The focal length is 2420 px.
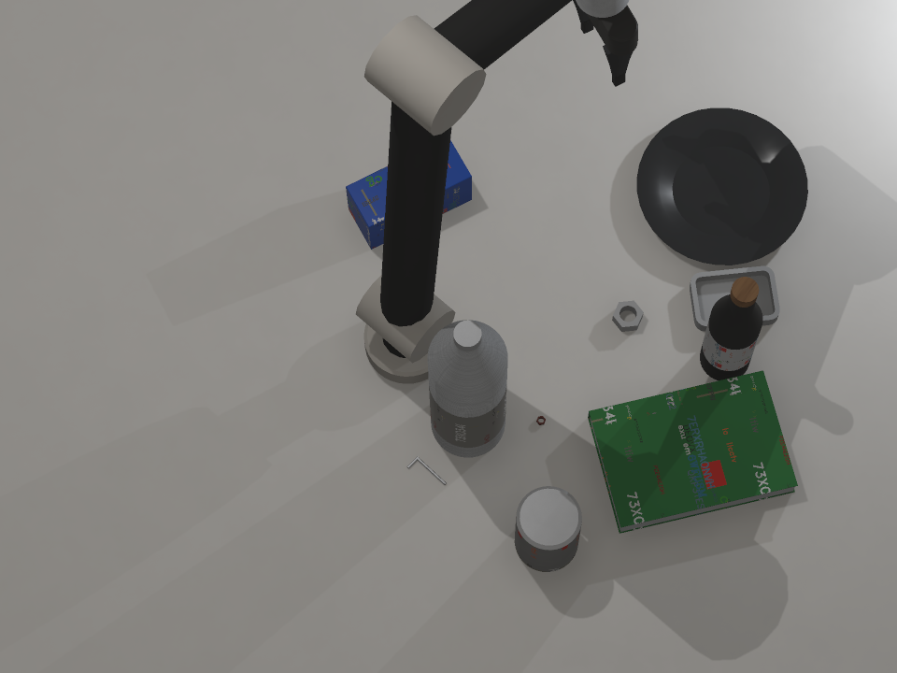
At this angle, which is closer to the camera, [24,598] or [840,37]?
[24,598]

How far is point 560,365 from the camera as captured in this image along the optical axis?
2.886 m

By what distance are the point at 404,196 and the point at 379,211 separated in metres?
0.415

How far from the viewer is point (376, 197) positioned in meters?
2.882

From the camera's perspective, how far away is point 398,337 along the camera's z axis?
108.85 inches

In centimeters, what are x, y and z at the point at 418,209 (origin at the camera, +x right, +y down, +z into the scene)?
(-3.1, -13.0, 248.2)

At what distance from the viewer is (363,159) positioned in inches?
117.25

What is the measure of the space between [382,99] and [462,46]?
72.7 centimetres

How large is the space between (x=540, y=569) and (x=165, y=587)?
0.434m

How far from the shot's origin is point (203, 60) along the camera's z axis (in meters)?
3.026

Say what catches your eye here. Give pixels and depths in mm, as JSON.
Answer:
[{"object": "can", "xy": [548, 528], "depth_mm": 2706}, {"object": "nut", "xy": [627, 324], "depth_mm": 2884}]

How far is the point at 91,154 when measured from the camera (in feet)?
9.790

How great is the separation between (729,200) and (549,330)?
0.906 feet

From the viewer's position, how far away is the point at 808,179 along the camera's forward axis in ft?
9.722

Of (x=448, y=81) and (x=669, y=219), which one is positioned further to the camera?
(x=669, y=219)

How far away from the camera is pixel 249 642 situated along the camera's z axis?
9.112ft

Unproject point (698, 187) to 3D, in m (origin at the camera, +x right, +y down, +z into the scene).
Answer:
(0.305, -0.182, 2.957)

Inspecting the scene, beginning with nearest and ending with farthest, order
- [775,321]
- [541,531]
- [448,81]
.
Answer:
[448,81] < [541,531] < [775,321]
